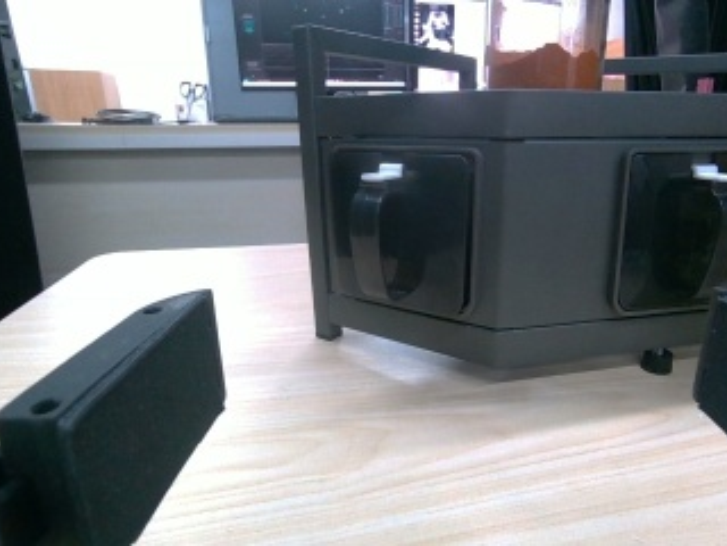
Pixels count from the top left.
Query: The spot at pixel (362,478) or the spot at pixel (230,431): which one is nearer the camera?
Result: The spot at pixel (362,478)
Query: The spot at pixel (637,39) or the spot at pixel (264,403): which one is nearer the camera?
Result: The spot at pixel (264,403)
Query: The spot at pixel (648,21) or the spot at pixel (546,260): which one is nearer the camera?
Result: The spot at pixel (546,260)
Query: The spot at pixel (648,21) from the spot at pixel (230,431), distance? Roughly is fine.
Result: Roughly 199 centimeters
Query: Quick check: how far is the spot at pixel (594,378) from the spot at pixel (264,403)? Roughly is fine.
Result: Roughly 17 centimeters
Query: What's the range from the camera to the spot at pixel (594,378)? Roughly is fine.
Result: Roughly 25 centimeters
